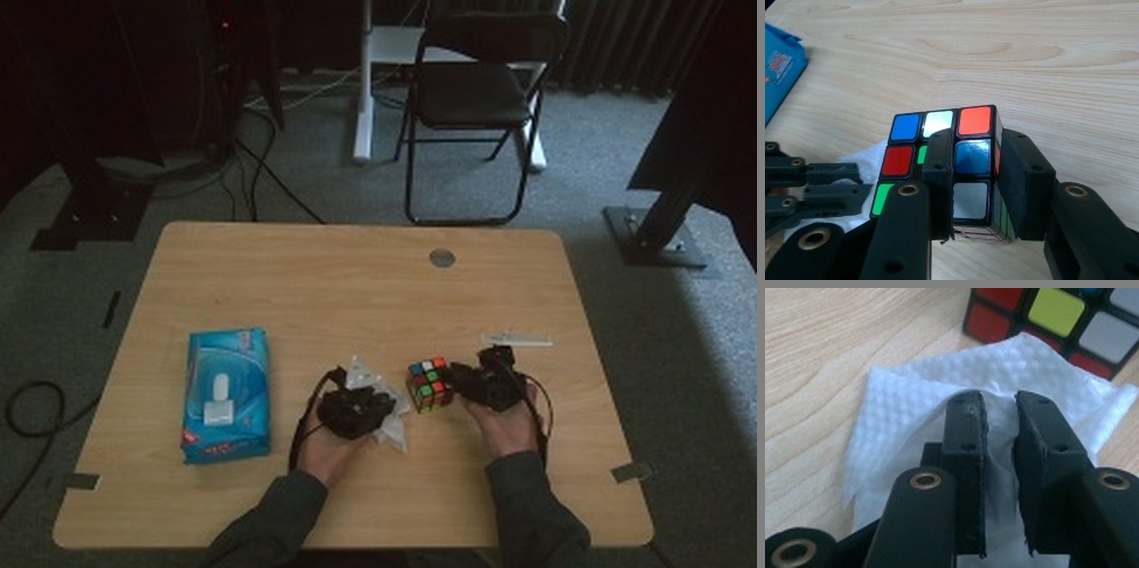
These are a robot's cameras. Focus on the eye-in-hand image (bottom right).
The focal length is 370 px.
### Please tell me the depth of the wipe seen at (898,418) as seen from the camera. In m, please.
Estimated at 0.102m.

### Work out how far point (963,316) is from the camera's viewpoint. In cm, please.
14.4cm or so.

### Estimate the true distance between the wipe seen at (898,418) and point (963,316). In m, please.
Estimated: 0.062m.

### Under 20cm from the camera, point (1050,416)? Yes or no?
yes

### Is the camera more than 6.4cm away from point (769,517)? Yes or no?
yes

